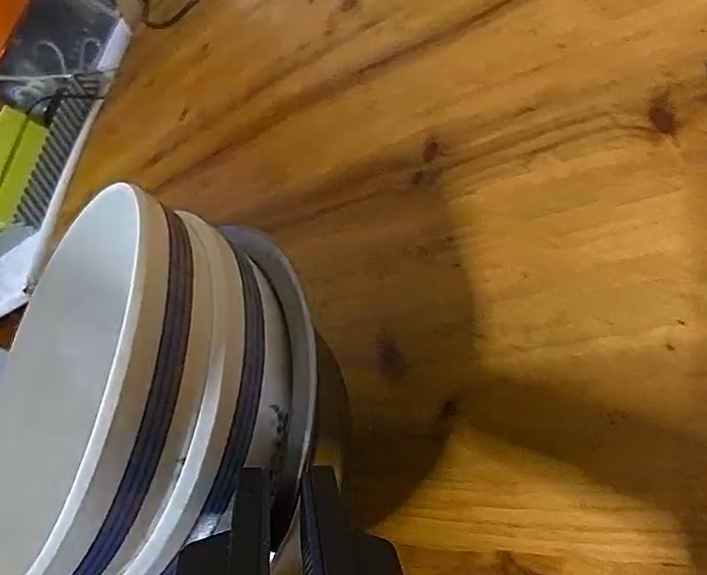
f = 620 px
What's the distance to the spot at pixel [379, 359] from the camera position in cm? Number only. Answer: 20.4
Estimate the distance from the camera to the spot at pixel [458, 245]. [cm] Number only. Answer: 19.8
Please estimate how far the spot at pixel [89, 502] lies from the spot at pixel [458, 245]. [cm] Number only. Answer: 13.7
Is the spot at pixel [580, 402] more than 30 cm from where the picture was taken? Answer: No.
The spot at pixel [89, 502] — depth in cm? Number only. Answer: 10.4
Please identify which of the spot at pixel [426, 153] and the spot at pixel [130, 540] is nearest the camera. Answer: spot at pixel [130, 540]
